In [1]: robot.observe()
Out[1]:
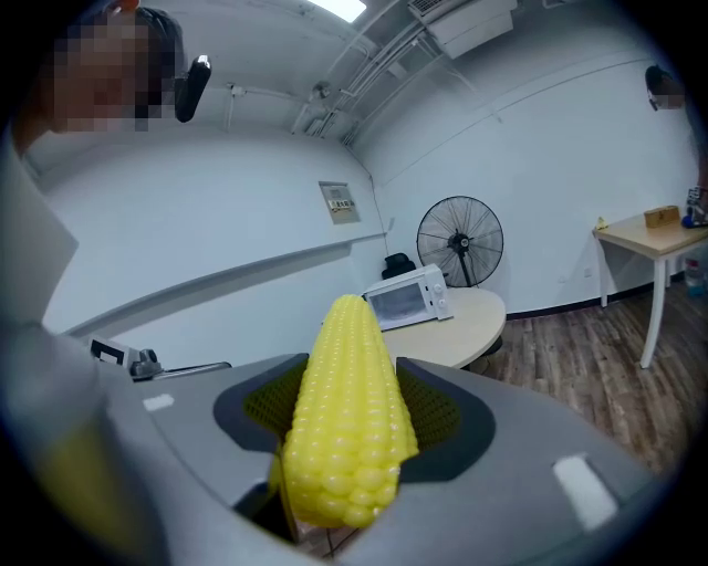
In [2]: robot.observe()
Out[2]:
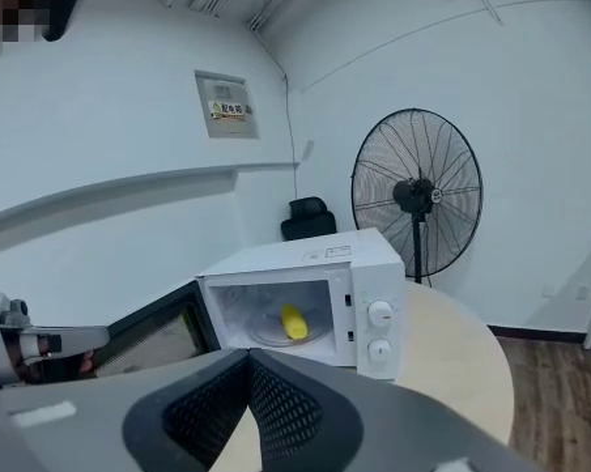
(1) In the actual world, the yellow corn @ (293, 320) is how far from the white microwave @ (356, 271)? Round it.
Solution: 23 centimeters
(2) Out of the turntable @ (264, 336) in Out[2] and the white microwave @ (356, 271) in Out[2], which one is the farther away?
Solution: the turntable
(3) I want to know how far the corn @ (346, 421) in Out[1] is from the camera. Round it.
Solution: 6 centimeters
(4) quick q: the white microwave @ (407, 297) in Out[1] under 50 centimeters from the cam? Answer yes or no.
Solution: no
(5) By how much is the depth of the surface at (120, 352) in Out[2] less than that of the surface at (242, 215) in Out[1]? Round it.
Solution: 96 centimeters
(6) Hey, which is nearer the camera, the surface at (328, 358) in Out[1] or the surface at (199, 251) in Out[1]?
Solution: the surface at (328, 358) in Out[1]
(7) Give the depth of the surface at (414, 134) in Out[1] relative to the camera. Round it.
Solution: 159 centimeters
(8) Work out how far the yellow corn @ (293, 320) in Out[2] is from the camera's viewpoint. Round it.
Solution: 45 centimeters
